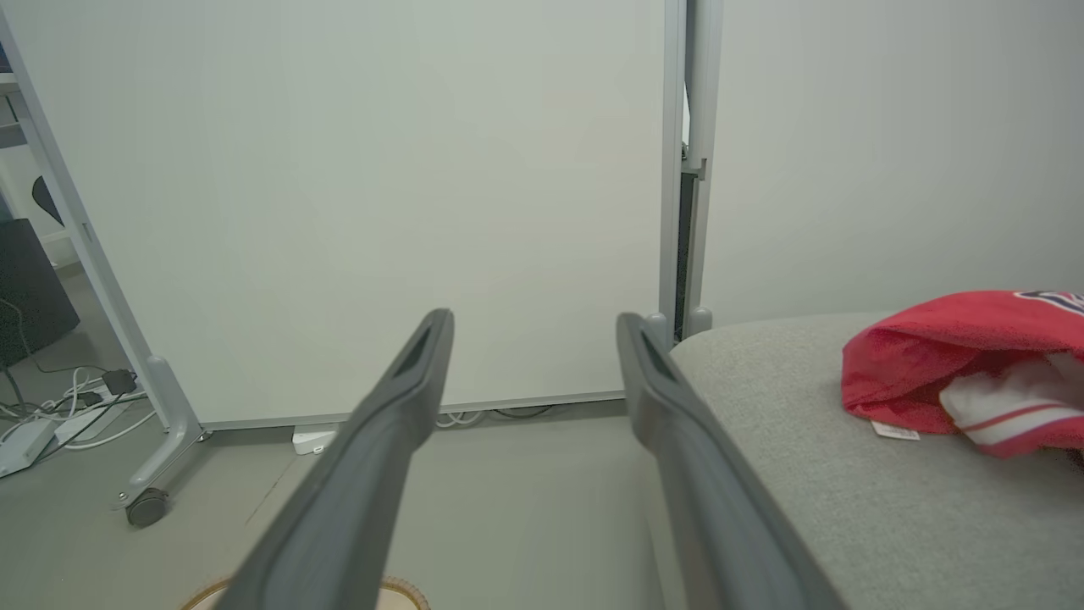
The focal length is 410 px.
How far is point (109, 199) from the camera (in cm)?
64.7
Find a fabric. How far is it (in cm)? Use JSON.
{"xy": [935, 526], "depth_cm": 21.8}
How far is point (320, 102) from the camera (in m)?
0.597
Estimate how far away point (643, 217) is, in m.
0.670
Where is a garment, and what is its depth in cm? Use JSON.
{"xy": [972, 340], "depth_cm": 22.8}
